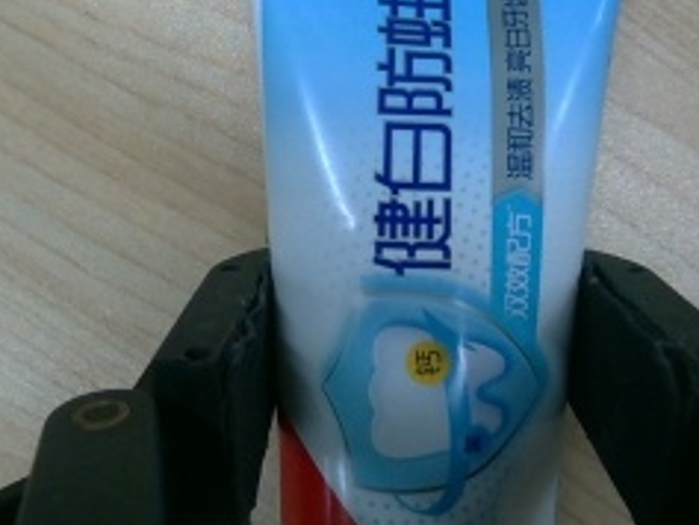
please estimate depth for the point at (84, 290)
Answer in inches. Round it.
4 inches
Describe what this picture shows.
A black gripper holds a blue, white and red tube with Chinese writing and a tooth picture on it, above a light wood-grain surface.
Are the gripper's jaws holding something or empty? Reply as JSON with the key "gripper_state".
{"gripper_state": "holding something"}
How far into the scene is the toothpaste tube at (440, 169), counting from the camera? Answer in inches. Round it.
3 inches
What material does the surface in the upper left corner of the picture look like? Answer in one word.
Wood
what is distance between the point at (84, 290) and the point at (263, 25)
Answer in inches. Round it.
2 inches
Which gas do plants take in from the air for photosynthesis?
Carbon dioxide
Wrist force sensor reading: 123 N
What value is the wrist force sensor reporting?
123 N
